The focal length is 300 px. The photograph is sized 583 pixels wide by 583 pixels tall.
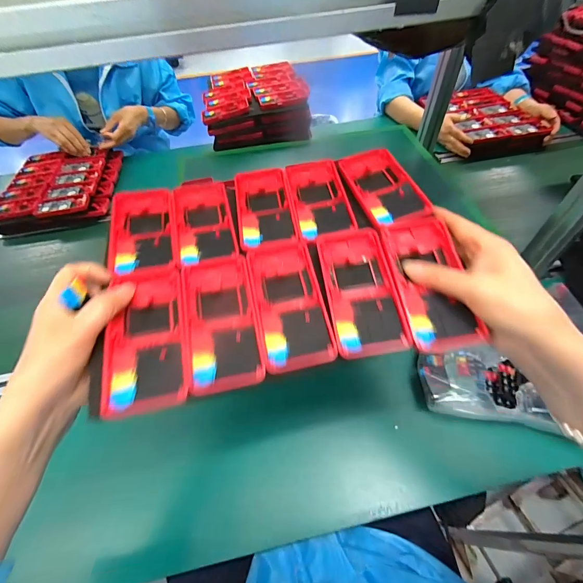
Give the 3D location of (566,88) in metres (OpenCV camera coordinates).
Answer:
(0.911, -0.673, 1.009)

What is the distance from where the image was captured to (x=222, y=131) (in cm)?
80.5

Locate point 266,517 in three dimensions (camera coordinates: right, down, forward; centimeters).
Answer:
(-4.9, 45.1, 60.7)

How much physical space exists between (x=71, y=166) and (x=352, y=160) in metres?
0.979

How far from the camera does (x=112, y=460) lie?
0.472 meters

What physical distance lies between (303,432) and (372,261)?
0.497 metres

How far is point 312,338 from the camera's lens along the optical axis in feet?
0.862

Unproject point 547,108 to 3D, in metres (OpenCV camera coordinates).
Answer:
(0.777, -0.554, 0.921)

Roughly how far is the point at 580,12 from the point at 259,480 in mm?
1650

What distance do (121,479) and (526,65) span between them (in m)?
1.638

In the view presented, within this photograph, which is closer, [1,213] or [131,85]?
[1,213]

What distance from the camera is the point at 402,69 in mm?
1064

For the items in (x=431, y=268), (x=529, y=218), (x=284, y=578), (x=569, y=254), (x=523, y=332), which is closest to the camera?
(x=523, y=332)

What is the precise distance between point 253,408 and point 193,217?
0.447m

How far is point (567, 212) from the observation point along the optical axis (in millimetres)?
503

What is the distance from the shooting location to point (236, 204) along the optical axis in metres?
0.355

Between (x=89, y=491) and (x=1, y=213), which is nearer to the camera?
(x=89, y=491)

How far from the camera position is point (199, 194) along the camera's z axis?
368mm

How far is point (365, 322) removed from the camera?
27.3cm

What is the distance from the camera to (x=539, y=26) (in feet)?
0.877

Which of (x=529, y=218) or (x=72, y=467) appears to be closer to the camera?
(x=72, y=467)

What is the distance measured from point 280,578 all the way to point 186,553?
0.209 m

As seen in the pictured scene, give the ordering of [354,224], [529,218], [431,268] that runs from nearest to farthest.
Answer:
[431,268] < [354,224] < [529,218]
